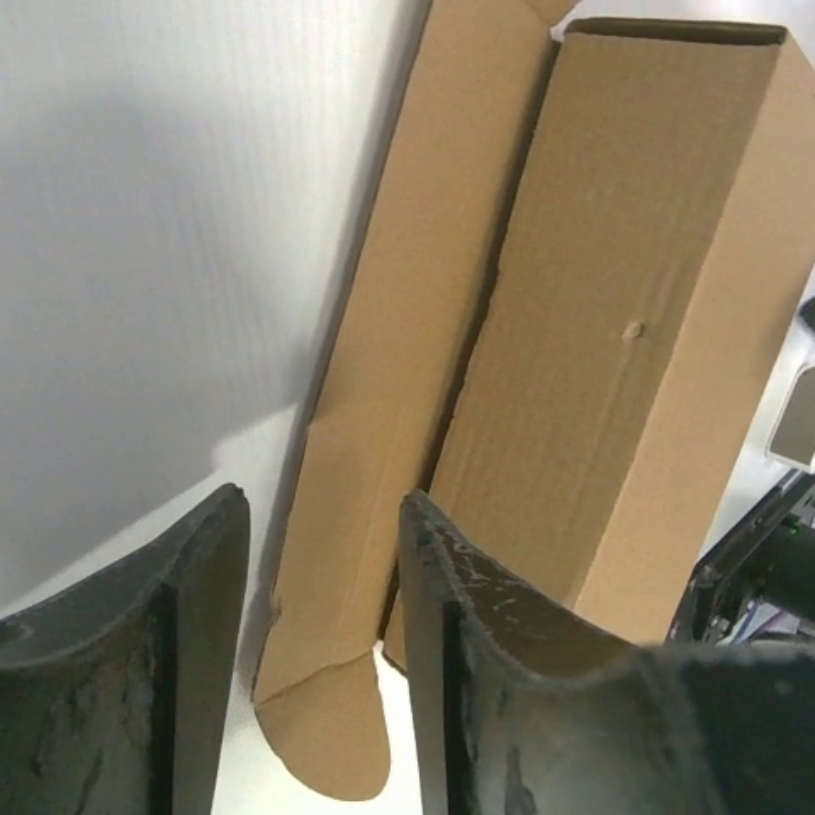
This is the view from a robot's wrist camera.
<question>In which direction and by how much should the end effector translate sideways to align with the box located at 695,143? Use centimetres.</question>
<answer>Right: 7.7 centimetres</answer>
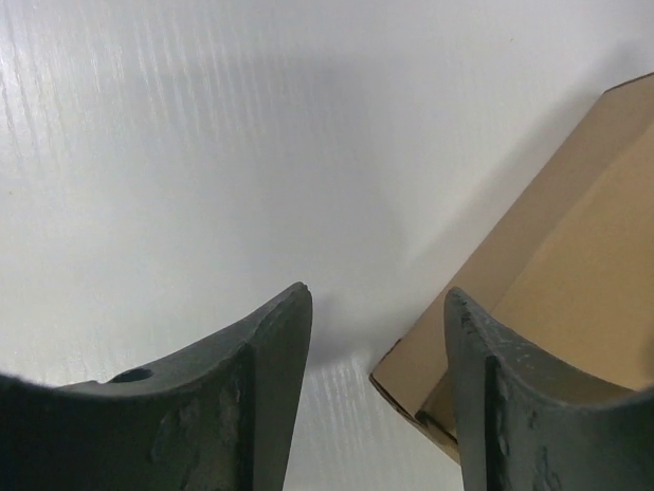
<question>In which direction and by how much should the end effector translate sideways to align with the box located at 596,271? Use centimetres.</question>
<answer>Right: 8.0 centimetres</answer>
